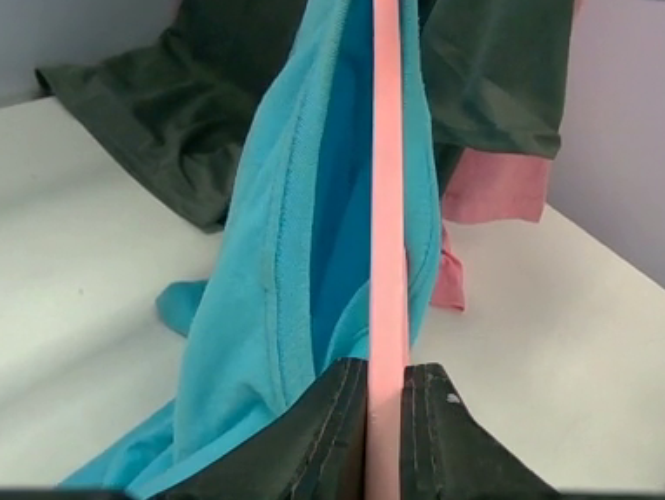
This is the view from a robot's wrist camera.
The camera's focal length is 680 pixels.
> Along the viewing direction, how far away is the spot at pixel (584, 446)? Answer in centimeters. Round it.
It's about 52 centimeters away.
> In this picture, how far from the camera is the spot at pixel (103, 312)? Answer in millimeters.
Roughly 506 millimeters.
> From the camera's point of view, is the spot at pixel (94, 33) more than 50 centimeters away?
Yes.
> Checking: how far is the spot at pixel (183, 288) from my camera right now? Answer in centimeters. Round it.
I'd estimate 52 centimeters.
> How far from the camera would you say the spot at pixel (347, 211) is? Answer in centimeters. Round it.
The camera is 20 centimeters from the spot at pixel (347, 211).
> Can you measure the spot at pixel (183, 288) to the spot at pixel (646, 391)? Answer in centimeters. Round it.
roughly 41 centimeters
